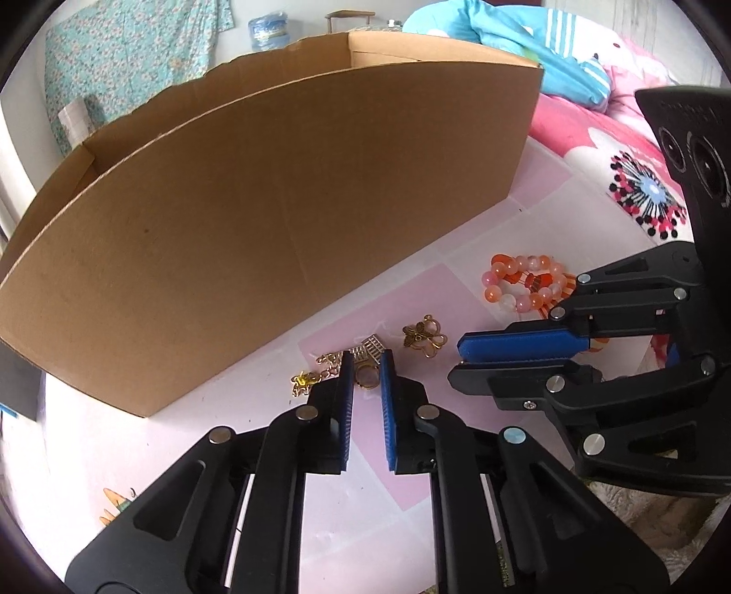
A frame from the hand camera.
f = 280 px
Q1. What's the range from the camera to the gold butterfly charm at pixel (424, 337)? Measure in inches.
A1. 5.2

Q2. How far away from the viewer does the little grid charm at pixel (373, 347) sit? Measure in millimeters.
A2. 131

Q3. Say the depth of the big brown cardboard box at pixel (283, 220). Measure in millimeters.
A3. 87

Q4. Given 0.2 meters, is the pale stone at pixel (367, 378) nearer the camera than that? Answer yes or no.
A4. yes

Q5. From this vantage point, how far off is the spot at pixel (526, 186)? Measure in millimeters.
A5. 201

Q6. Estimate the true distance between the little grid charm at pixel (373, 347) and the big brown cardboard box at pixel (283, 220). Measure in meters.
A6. 0.073

